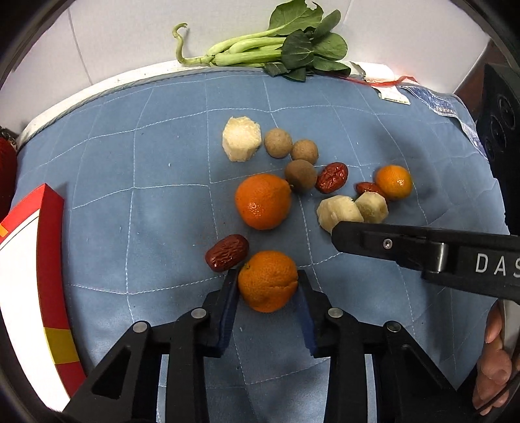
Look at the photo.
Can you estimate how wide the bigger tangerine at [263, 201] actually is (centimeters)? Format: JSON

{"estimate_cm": 3.3}

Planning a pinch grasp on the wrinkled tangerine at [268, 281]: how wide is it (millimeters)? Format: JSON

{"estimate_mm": 30}

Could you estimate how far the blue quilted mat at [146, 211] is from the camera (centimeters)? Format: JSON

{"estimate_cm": 11.8}

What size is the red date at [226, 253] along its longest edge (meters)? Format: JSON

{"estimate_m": 0.027}

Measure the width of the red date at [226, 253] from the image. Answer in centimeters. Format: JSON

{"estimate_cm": 1.7}

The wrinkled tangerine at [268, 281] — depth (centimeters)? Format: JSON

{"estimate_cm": 9.4}

